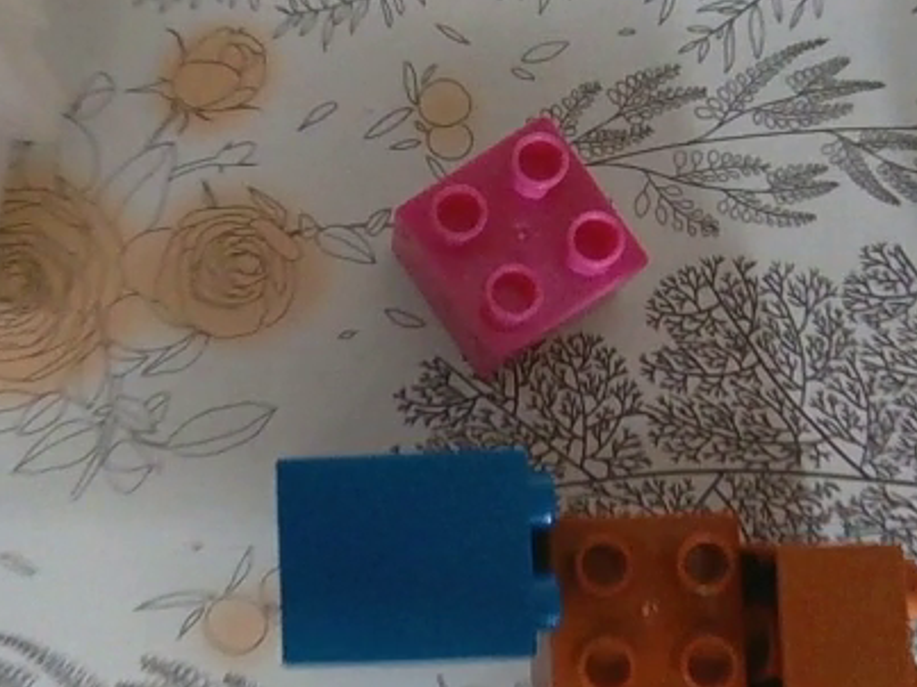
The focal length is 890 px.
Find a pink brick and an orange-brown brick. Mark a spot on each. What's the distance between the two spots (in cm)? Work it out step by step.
Pink brick: at (517, 244), depth: about 15.0 cm
Orange-brown brick: at (645, 608), depth: about 14.2 cm
Offset across the image: about 6.3 cm
Depth offset = 15.0 - 14.2 = 0.8 cm
Straight-line distance = sqrt(offset across the image^2 + depth offset^2) = sqrt(6.3^2 + 0.8^2) = 6.4 cm
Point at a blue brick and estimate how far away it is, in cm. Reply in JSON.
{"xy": [410, 556], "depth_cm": 13.5}
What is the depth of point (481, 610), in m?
0.134
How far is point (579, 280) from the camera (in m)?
0.149
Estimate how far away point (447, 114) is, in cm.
17.2
